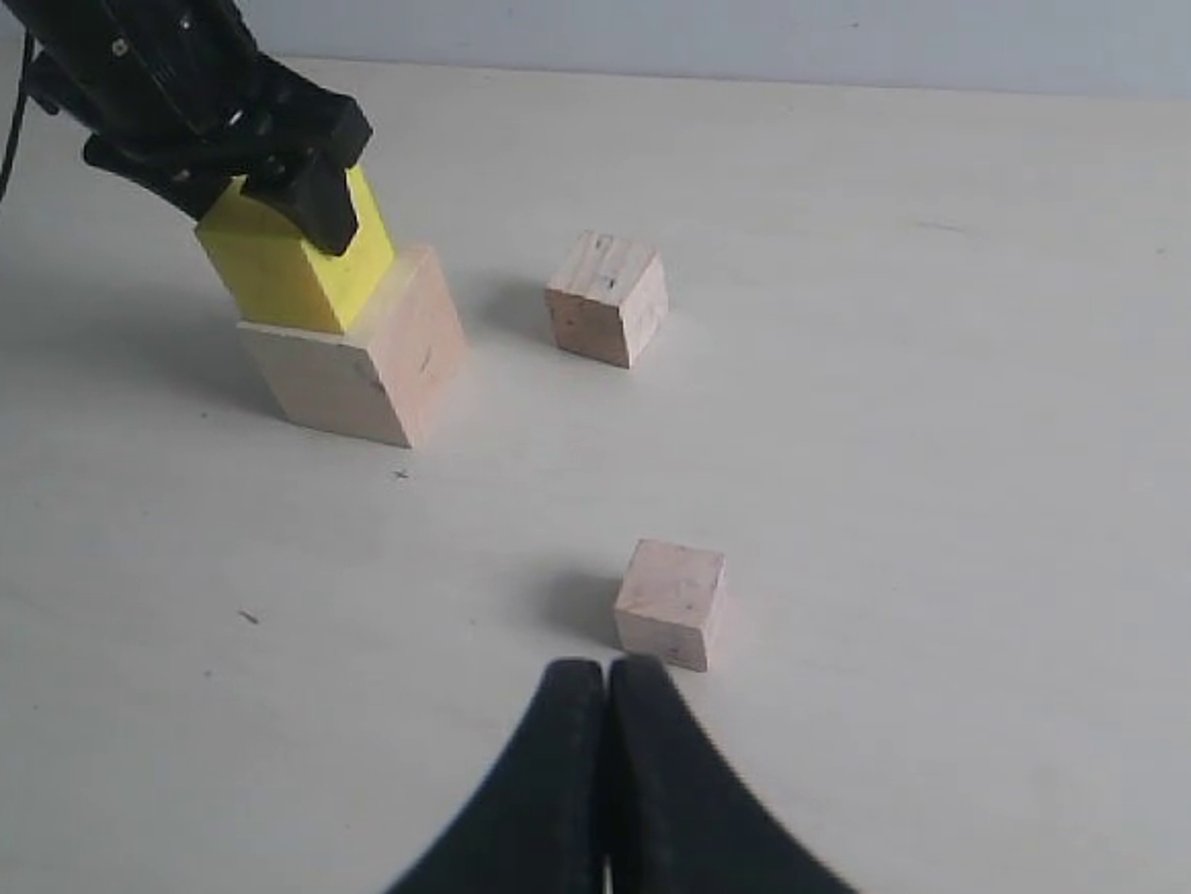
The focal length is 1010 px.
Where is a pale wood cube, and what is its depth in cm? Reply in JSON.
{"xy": [607, 298], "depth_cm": 53.6}
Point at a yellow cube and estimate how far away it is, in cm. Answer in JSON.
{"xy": [290, 286], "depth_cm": 48.8}
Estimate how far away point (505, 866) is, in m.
0.075
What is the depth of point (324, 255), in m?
0.474
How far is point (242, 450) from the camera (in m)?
0.577
